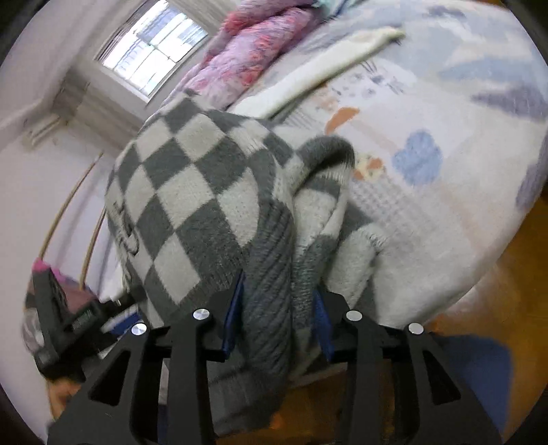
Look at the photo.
Between pixel (x=113, y=260) and the patterned bedsheet at pixel (x=427, y=144), the one closer to the camera is the patterned bedsheet at pixel (x=427, y=144).
Comparing pixel (x=440, y=258) with pixel (x=112, y=160), the object at greater depth is pixel (x=112, y=160).
By my estimate, pixel (x=313, y=114) is 286 millimetres from the camera.
distance from pixel (x=165, y=203) to pixel (x=296, y=282) is roughly 103 millimetres
The range from the camera to pixel (x=157, y=189) is 141 millimetres.
In the depth comparison of pixel (x=296, y=282) and pixel (x=165, y=203), the closer one is pixel (x=296, y=282).
